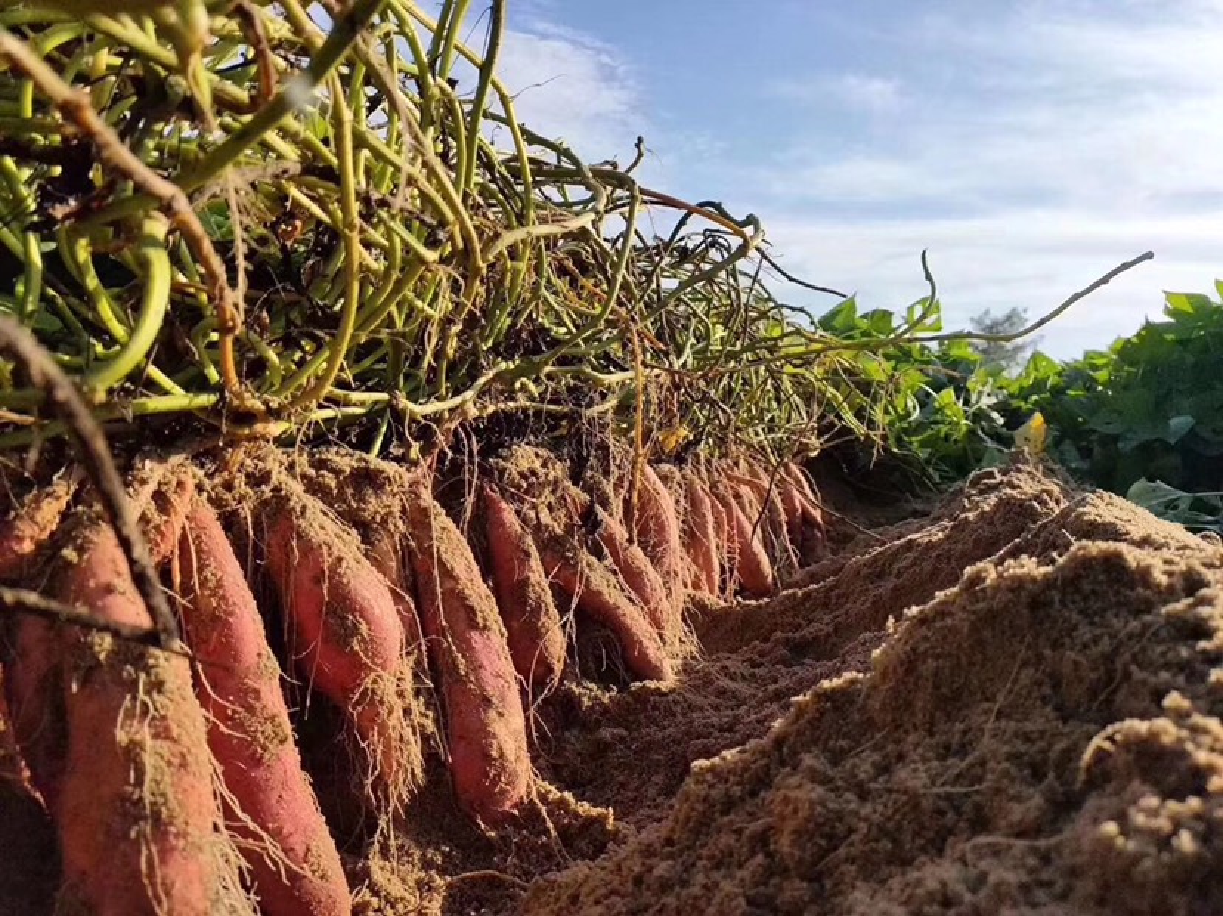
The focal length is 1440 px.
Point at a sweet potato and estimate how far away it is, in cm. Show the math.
Pixel: (468, 665)
Edge pixels: (421, 485), (507, 819)
Size in pixels = √((507 - 421)² + (819 - 485)²) = 345 px
Real size ≈ 18.0 cm
Distance = focal length × real size / size in pixels = 1440 × 18.0 / 345 = 75.1 cm
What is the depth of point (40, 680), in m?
0.59
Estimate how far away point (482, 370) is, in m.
0.80
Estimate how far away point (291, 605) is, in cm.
68.8
